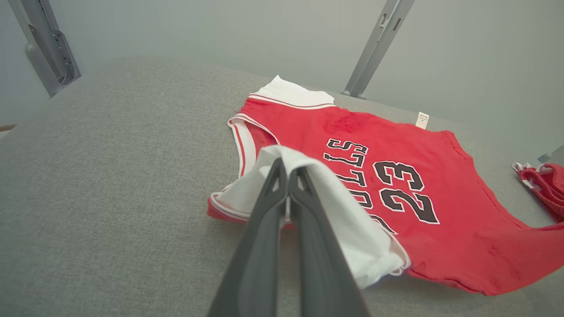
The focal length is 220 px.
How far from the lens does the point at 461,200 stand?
0.307 meters

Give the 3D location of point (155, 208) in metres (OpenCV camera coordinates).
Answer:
(-0.126, 0.057, 0.213)

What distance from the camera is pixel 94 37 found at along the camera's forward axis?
660mm

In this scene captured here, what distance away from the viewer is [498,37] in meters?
0.630

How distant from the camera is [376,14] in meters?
0.610

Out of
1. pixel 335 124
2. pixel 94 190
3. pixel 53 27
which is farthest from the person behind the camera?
pixel 53 27

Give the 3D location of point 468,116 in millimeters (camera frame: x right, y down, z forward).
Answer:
(756, -139, 840)

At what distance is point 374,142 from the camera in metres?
0.356

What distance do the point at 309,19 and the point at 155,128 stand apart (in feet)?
1.822

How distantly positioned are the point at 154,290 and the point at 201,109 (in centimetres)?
23.6

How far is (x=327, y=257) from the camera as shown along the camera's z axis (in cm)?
6.0

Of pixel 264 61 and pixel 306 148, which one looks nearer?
pixel 306 148

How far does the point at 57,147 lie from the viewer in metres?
0.236

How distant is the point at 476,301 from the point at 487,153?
35.2cm

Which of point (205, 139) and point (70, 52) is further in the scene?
point (70, 52)

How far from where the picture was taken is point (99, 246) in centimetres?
18.3

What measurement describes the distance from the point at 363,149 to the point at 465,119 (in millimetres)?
811

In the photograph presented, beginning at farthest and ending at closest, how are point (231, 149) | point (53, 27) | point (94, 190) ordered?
point (53, 27) → point (231, 149) → point (94, 190)

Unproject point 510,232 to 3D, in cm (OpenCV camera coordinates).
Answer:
(32.3, 11.5, 28.2)

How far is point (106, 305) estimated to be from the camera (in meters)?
0.161

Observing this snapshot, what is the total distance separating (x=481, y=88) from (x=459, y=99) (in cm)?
7.5

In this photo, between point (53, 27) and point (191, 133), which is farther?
point (53, 27)

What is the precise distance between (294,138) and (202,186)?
5.81 inches
